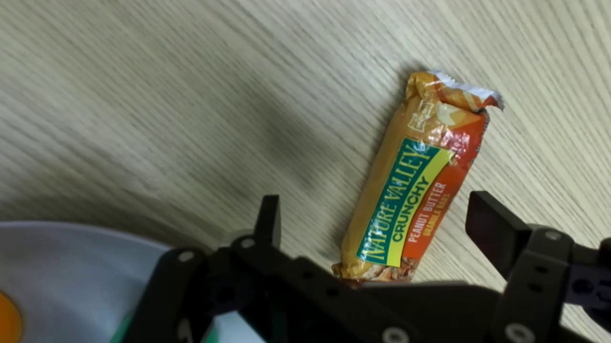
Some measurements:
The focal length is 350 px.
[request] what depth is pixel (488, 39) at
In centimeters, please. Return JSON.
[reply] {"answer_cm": 16.7}
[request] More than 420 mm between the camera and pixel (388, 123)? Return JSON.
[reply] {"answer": false}
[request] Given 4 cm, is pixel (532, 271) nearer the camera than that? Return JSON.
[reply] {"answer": false}
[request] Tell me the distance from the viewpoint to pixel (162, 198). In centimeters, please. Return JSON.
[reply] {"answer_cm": 17.8}
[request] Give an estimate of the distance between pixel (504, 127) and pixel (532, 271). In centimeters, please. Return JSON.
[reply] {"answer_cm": 11.9}
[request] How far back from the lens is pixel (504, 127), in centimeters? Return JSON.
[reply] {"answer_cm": 18.7}
